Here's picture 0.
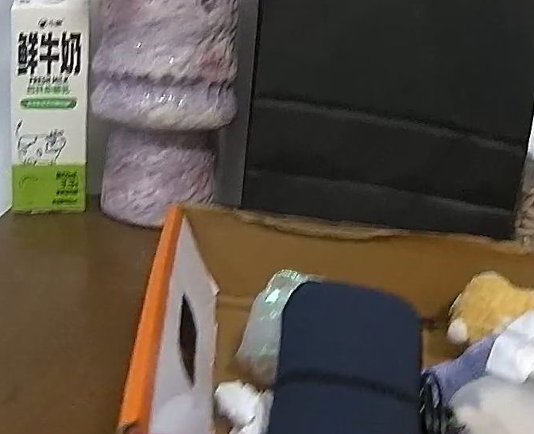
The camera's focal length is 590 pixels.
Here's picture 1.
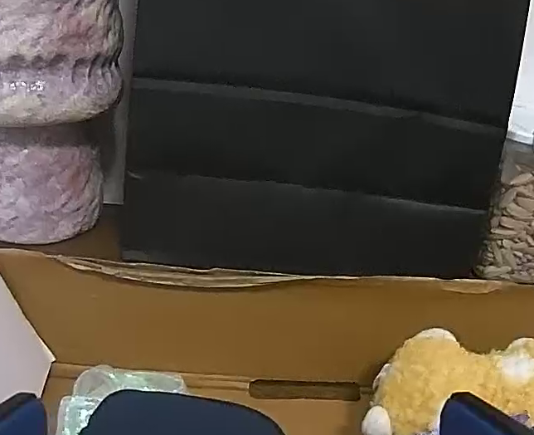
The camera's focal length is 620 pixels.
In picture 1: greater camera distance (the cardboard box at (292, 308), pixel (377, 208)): Pixel (377, 208).
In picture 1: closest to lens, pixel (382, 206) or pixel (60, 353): Pixel (60, 353).
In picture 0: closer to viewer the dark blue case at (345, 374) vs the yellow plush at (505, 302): The dark blue case.
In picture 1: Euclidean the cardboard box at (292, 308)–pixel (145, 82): 0.184 m.
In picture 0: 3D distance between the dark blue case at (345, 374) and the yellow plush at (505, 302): 0.157 m.
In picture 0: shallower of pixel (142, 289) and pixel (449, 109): Pixel (142, 289).
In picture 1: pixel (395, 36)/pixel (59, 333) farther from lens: Pixel (395, 36).
